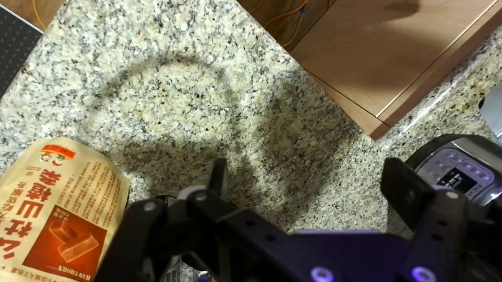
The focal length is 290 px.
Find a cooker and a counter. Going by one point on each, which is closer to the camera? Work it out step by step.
Cooker: at (459, 168), depth ≈ 50.8 cm
Counter: at (188, 105), depth ≈ 44.5 cm
Compare the depths: 44.5 < 50.8
Closer to the camera: counter
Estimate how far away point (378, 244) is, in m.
0.09
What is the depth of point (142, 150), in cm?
46.2
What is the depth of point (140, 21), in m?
0.37
